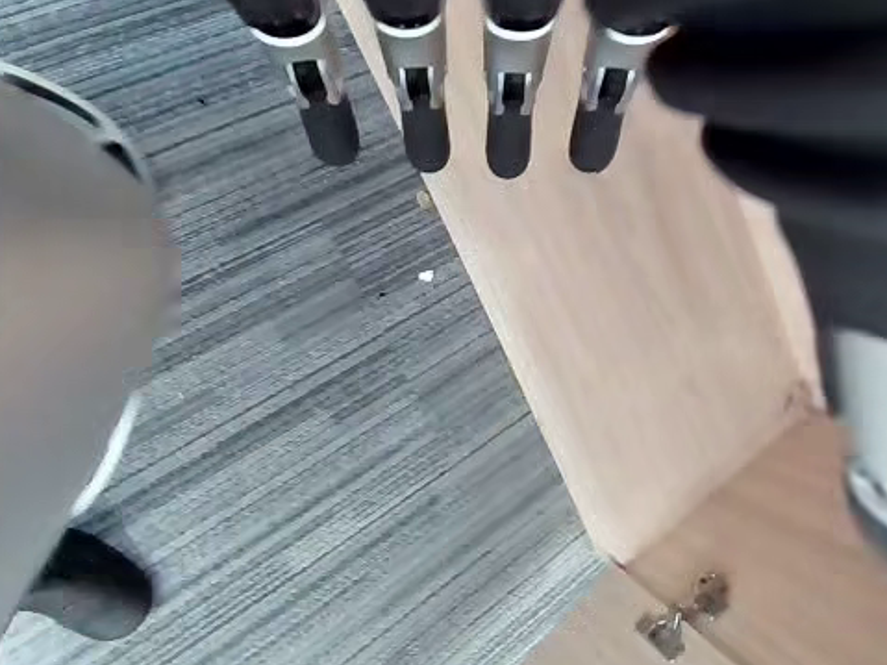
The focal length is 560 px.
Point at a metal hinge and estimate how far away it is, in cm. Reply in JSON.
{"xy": [660, 628], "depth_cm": 57.6}
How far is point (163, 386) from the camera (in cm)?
52.7
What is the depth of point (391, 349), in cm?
61.6
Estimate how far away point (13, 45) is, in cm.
47.5
